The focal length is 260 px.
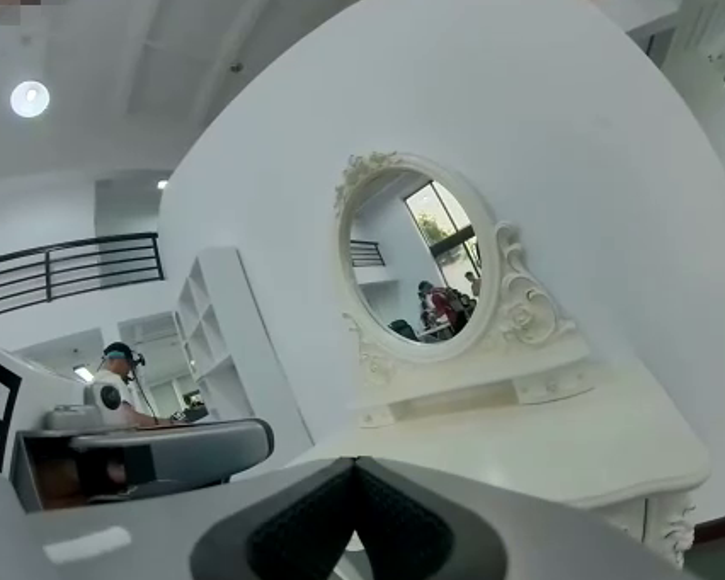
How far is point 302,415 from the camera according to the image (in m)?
1.09

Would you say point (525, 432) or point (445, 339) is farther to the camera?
point (445, 339)

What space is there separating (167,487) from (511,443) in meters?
0.54

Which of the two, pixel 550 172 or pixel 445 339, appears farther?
pixel 445 339

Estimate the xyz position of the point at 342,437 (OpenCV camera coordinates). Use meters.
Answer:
(-0.063, 0.475, 0.736)

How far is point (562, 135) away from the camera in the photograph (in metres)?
0.43

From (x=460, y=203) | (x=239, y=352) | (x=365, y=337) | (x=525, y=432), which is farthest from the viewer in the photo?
(x=239, y=352)

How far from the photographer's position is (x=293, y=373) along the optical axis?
1091mm

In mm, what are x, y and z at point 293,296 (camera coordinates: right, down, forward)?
(-279, 24, 1021)

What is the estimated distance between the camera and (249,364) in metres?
1.10

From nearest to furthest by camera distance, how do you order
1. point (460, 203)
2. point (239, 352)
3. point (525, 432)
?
point (525, 432), point (460, 203), point (239, 352)

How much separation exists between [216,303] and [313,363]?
0.56 meters

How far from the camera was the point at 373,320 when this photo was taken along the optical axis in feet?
2.62

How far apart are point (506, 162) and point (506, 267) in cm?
24.0

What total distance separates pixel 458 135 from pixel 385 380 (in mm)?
716

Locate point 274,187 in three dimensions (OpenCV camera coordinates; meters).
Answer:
(-0.356, -0.428, 1.012)

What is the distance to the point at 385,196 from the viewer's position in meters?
0.73

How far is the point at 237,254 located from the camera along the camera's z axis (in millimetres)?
1258

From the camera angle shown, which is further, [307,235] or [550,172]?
[307,235]

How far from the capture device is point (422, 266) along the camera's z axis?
0.69 meters

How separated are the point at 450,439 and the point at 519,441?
0.16 metres

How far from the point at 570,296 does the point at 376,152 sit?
61.6 cm

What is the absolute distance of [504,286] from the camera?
553mm
